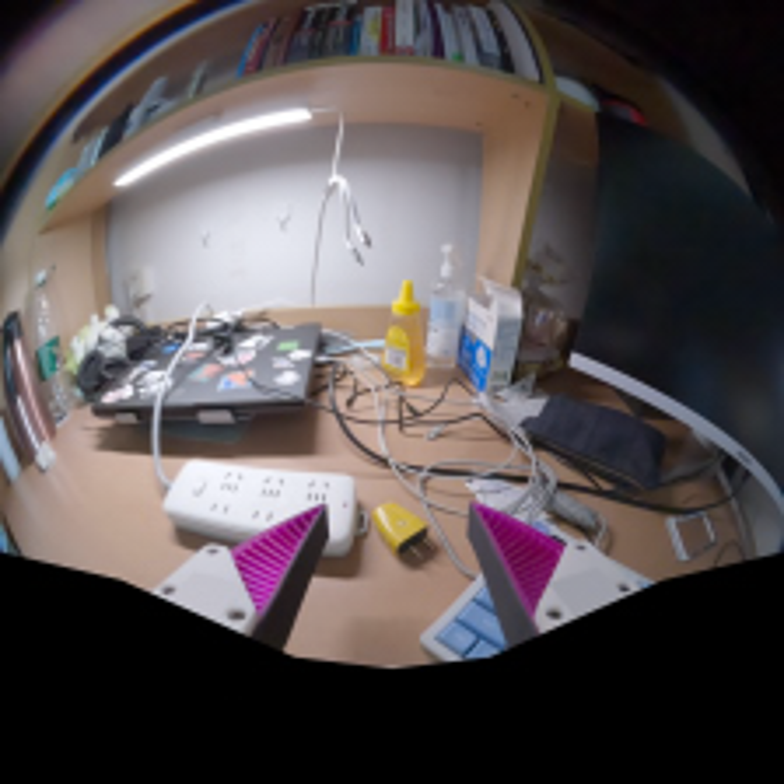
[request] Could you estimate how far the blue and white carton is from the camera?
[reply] About 39.5 cm from the camera.
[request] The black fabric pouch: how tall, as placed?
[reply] Its top is 6.2 cm up.
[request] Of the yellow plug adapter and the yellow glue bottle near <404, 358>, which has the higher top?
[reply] It's the yellow glue bottle.
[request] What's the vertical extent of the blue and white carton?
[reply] Its top is 14.2 cm up.
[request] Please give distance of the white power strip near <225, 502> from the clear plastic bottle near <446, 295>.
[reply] Roughly 40.5 cm in a straight line.
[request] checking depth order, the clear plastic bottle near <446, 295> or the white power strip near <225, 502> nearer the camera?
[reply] Should be the white power strip.
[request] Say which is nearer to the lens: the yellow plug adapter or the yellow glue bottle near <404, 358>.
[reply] The yellow plug adapter is the nearer one.
